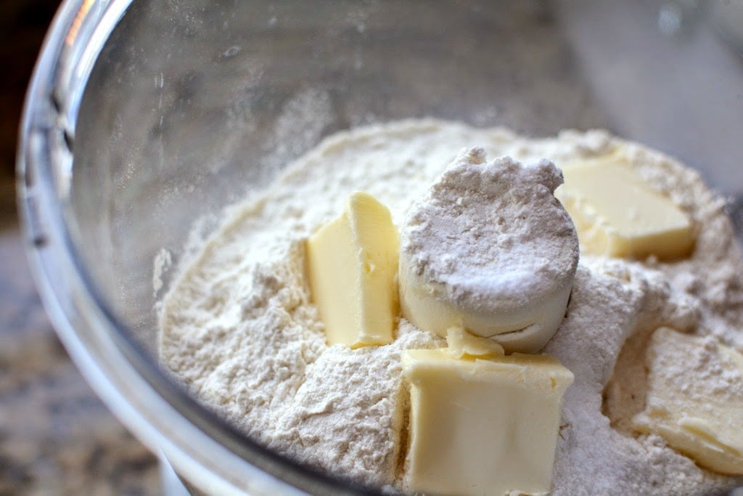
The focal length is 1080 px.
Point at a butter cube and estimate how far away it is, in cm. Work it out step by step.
Pixel: (356, 274)
Endpoints: (356, 346), (358, 192)
Span in pixels = sqrt((358 - 356)^2 + (346 - 192)^2) = 154 px
True span ≈ 3.5 cm
Distance from the camera = focal length * true span / span in pixels = 1080 * 3.5 / 154 = 24.5 cm
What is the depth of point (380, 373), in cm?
23.1
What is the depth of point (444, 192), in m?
0.237
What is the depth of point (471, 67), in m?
0.325
